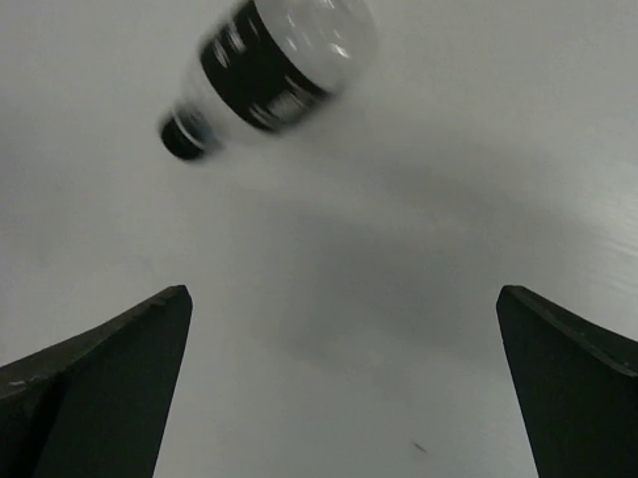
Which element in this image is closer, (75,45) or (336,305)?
(336,305)

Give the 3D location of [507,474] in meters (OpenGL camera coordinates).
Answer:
(0.097, -0.121, -0.263)

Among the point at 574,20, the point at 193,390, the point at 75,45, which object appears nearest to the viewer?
the point at 574,20

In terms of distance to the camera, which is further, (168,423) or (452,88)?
(168,423)

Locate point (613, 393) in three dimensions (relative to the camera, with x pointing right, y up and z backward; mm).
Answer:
(49, -26, -83)

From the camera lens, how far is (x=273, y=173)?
309 mm

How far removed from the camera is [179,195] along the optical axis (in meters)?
0.337

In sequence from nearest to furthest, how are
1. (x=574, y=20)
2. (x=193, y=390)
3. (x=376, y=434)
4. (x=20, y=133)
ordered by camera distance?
(x=574, y=20) < (x=376, y=434) < (x=193, y=390) < (x=20, y=133)

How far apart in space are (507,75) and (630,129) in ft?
0.209

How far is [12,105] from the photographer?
1.295 feet

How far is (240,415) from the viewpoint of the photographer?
12.85 inches

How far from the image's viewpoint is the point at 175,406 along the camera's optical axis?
346mm

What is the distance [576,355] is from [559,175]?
173 mm

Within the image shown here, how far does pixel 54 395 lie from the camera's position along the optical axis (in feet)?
0.282

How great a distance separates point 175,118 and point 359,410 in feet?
0.647

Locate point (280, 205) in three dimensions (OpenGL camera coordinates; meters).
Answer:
(-0.023, 0.020, -0.308)

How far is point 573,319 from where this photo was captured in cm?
10.9

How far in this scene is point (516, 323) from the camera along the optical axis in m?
0.131

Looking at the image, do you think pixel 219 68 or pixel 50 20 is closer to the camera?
pixel 219 68

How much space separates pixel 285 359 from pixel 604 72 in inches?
9.06

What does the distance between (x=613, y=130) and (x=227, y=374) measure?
0.257 m

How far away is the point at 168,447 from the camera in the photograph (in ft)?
1.150

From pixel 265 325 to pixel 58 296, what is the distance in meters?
0.171
